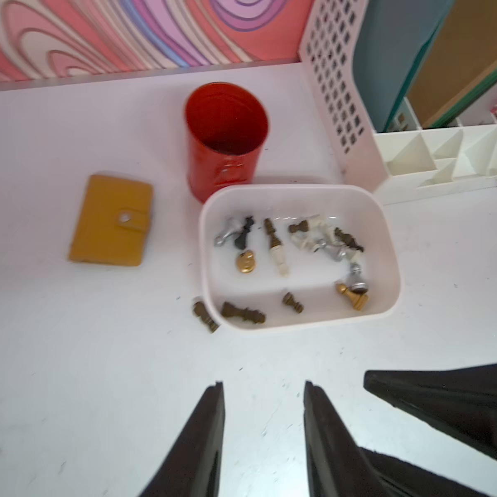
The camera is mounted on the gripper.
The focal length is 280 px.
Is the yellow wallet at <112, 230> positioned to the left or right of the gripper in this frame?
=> From what I can see, left.
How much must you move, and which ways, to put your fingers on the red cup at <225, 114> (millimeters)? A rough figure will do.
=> 45 mm to the left, 66 mm up and 321 mm forward.
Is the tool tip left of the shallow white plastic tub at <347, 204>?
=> Yes.
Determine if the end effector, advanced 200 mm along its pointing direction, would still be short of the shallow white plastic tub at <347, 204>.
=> Yes.
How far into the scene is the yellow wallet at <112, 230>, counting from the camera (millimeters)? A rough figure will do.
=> It's roughly 335 mm from the lens.
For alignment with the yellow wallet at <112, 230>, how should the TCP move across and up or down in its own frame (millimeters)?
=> To center the yellow wallet at <112, 230> on the tool axis, the gripper moves 179 mm to the left and 49 mm down.
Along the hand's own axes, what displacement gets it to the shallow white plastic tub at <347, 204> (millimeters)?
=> Go 125 mm to the right, 45 mm down and 321 mm forward.
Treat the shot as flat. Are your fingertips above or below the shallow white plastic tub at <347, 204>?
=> In the shot, the fingertips are below the shallow white plastic tub at <347, 204>.
